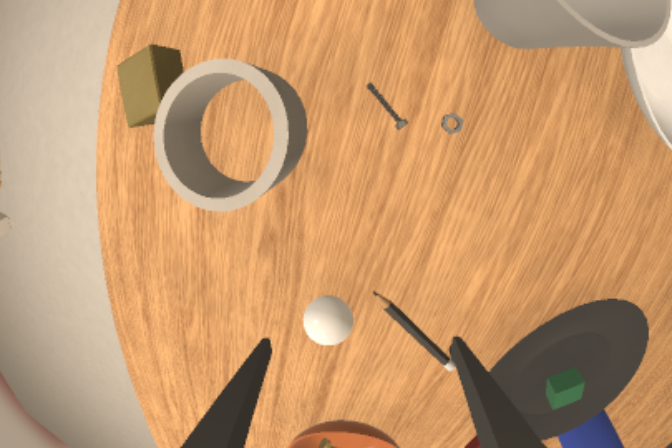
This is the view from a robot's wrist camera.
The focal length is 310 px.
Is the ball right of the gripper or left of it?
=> Left.
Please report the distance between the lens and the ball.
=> Roughly 8.9 inches.
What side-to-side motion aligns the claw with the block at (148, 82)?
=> Left: 5.5 inches.
